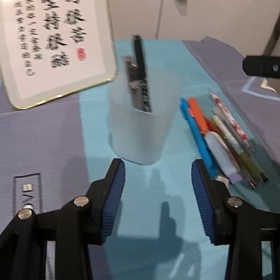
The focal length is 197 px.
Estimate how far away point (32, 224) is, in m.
0.06
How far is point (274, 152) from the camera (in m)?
0.27
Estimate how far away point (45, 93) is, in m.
0.27
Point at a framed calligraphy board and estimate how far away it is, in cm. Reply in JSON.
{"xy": [50, 27], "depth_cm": 24.1}
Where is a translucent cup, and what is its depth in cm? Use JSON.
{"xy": [142, 123], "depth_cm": 17.6}
